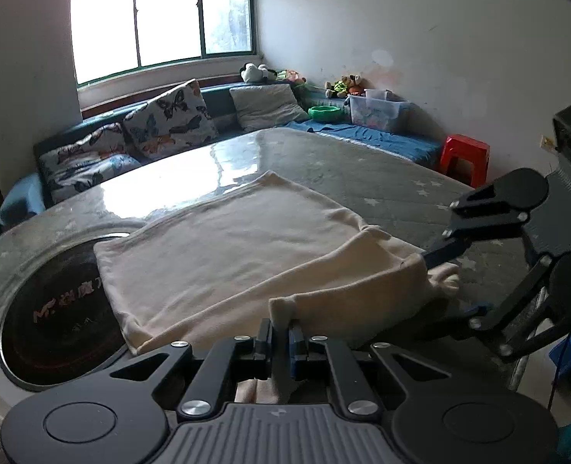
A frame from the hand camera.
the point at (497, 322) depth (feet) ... 0.4
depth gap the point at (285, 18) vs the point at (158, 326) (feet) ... 6.9
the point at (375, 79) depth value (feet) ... 6.6
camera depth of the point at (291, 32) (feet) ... 7.8
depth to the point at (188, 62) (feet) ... 7.6
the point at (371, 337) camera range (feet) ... 0.6
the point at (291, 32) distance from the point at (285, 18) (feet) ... 0.6
